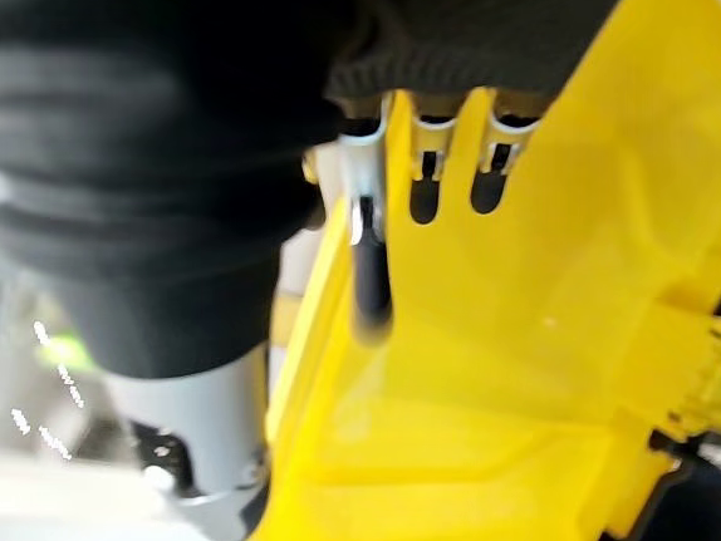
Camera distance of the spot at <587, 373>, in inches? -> About 11.2 in.
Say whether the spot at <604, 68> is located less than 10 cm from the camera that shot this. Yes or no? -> No.
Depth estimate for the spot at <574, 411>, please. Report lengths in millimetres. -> About 285 mm.
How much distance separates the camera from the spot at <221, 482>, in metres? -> About 0.075 m.
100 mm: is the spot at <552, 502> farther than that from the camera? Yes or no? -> Yes.
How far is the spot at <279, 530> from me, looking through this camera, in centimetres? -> About 18.4 cm.
